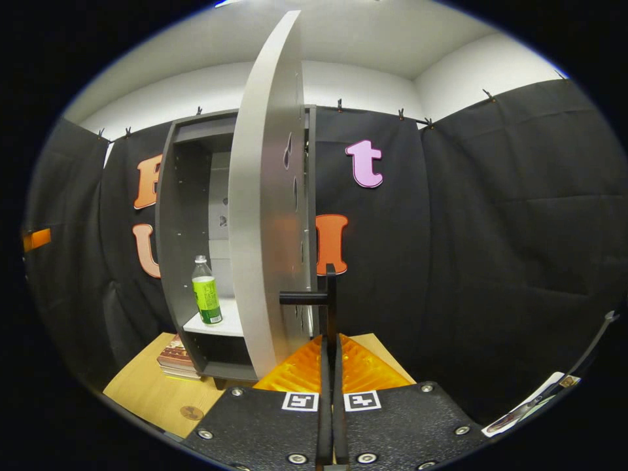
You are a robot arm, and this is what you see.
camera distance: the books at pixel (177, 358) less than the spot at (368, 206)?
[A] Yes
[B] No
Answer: A
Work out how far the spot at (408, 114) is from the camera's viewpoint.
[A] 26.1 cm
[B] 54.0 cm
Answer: B
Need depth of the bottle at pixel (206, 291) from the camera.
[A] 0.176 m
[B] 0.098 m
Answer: A
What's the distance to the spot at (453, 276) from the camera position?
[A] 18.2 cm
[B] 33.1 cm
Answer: B
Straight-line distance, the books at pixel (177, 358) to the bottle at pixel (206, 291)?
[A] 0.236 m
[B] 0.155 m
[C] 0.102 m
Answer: B
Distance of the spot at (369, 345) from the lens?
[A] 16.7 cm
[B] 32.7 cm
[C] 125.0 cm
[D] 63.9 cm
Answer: B
